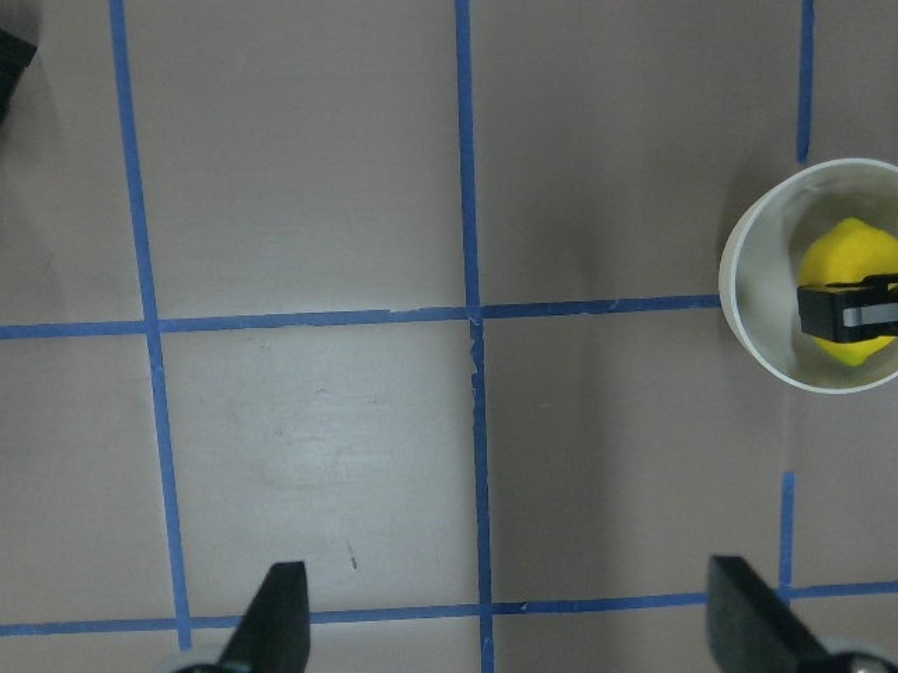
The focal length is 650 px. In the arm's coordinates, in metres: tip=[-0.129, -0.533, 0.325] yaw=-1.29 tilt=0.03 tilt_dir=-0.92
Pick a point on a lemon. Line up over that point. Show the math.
Lemon: pixel (856, 251)
Spot straight below the gripper: (462, 370)
Gap right in the picture: about 0.253 m
Gap up in the picture: about 0.083 m
Picture right, in the arm's axes = (cos(yaw), sin(yaw)) = (cos(-1.29), sin(-1.29)) = (0.277, -0.961)
Picture up, in the arm's axes = (-sin(yaw), cos(yaw)) = (0.961, 0.277)
Move = gap right * picture right + gap up * picture up = 0.253 * (0.277, -0.961) + 0.083 * (0.961, 0.277) = (0.150, -0.220) m
Goal = tip + move = (-0.129, -0.533) + (0.150, -0.220) = (0.021, -0.753) m
Length of the move = sqrt(0.150^2 + (-0.220)^2) = 0.266 m
Lined up already (within 0.02 m)? 0.266 >= 0.02, so no
